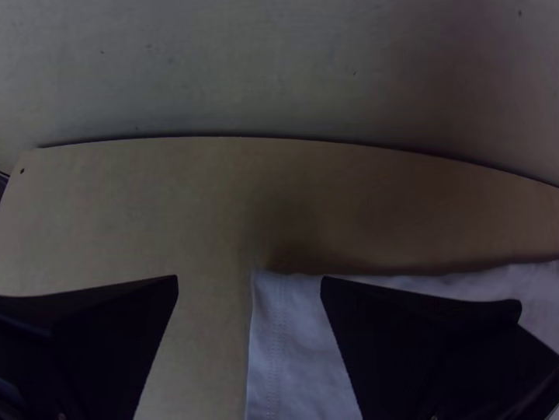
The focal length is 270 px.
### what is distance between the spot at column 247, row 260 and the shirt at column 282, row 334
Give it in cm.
That's roughly 4.9 cm.

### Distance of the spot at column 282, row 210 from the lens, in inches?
Somewhere near 6.9 in.

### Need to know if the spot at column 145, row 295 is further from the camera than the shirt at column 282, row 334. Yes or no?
No

